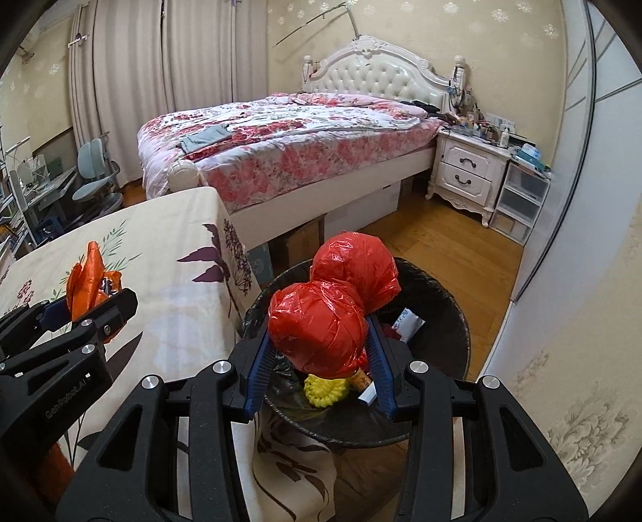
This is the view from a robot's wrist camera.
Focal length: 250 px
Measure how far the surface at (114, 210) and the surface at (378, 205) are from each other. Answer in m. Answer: ~2.325 m.
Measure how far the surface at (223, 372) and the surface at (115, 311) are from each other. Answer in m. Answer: ~0.090 m.
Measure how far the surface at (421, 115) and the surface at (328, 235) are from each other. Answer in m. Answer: ~1.028 m.
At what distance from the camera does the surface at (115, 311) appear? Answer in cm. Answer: ~10.1 cm.
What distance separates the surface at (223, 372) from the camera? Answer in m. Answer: ~0.071 m.
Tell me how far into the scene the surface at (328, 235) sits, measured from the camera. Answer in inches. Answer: ~50.0 in.
